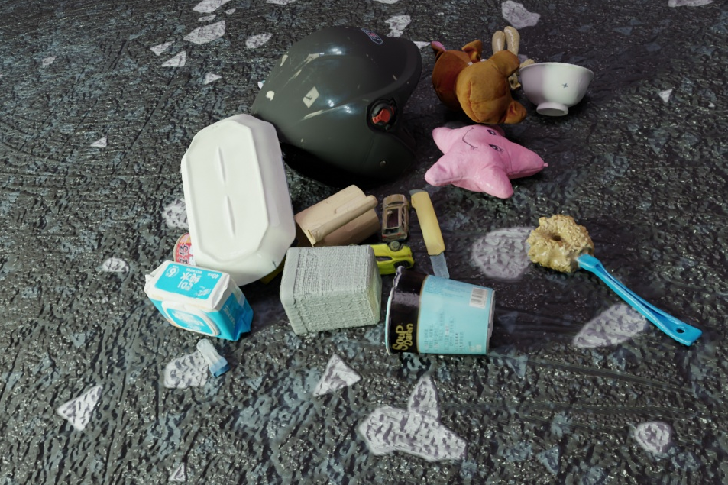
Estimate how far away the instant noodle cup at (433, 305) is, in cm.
84.5
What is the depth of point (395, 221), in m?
1.012
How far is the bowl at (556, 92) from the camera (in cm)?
112.4
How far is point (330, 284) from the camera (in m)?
0.873
